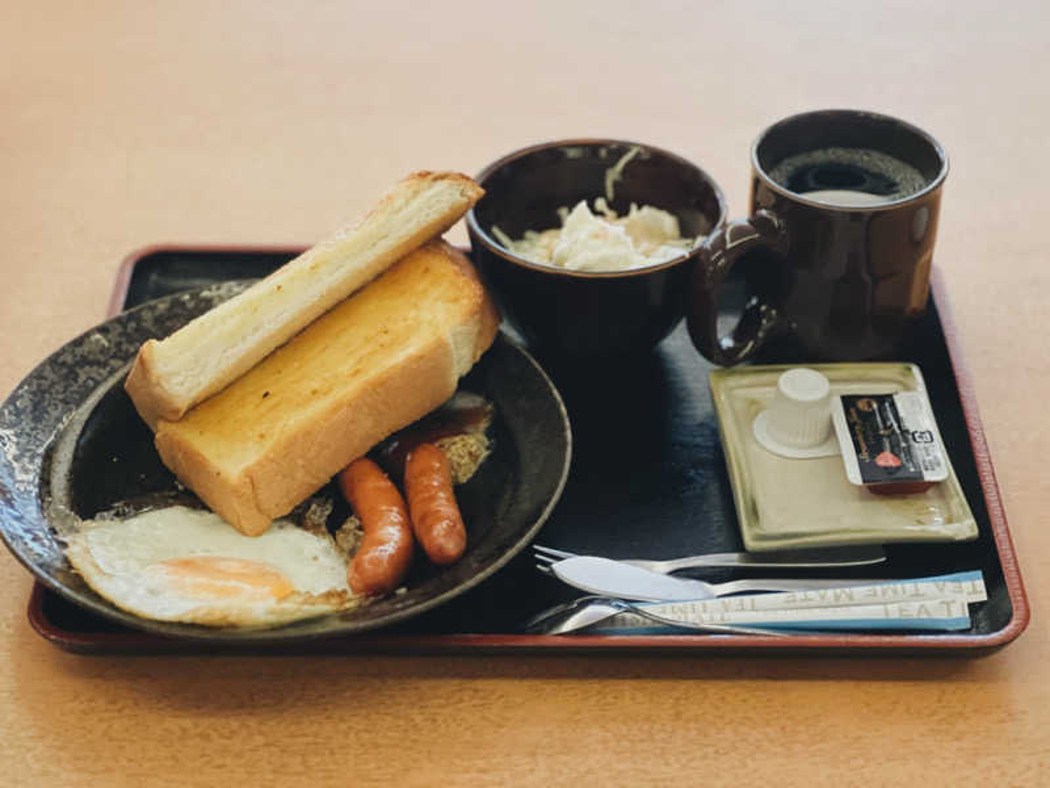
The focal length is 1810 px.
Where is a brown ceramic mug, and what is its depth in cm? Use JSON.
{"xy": [827, 239], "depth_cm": 71.4}
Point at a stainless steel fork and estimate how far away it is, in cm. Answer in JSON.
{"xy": [746, 558], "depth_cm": 66.8}
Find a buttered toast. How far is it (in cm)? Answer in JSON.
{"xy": [293, 296], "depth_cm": 70.8}
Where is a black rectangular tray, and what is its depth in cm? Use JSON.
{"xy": [620, 499], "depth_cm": 70.0}
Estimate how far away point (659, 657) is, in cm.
64.2
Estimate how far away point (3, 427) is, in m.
0.68
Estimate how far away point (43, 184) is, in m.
0.92
